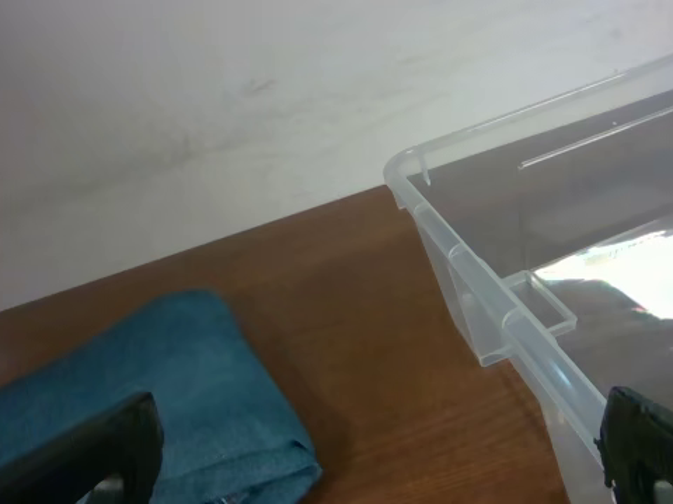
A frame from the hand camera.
How far left or right should I steer the arm to line up with the blue cloth at (174, 352)? [centimeters] Reply in plain English.
15.5 cm to the left, roughly.
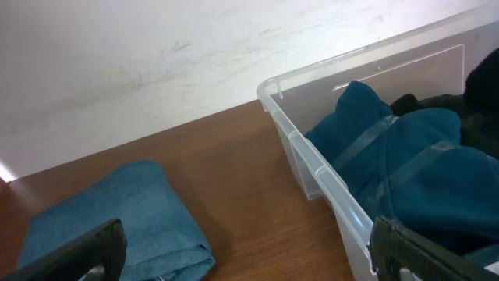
How far left or right should I steer the arm to line up with the container at (419, 62)? [centimeters] Reply in plain English.
22.4 cm to the right, roughly.
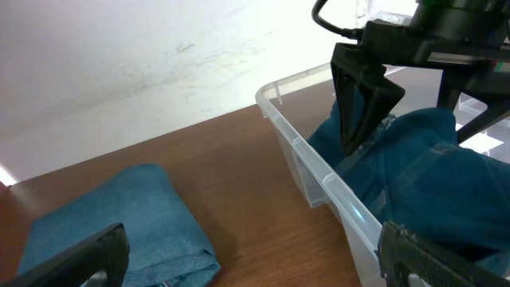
How far left or right should I steer the arm to line up with the container at (295, 99)? [centimeters] Reply in plain English.
4.9 cm to the right, roughly.
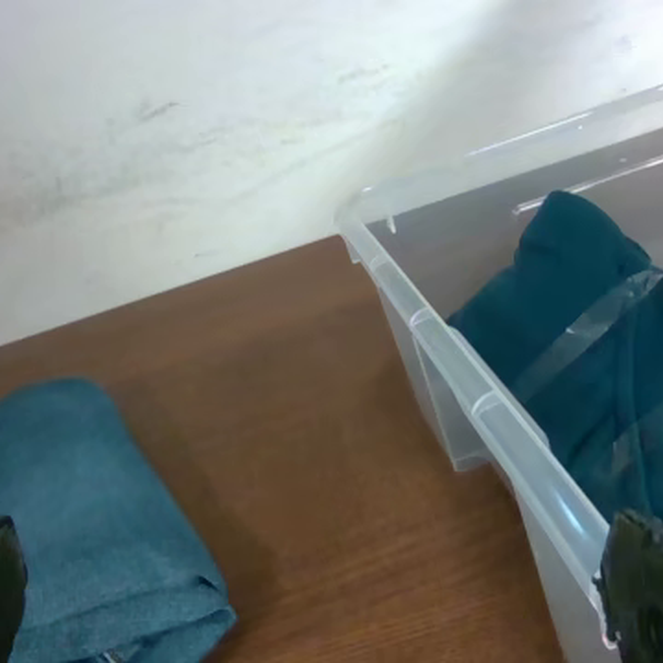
How far left or right should I steer the arm to line up with the blue cloth at (41, 463)? [centimeters] Reply in plain English.
15.4 cm to the left, roughly.
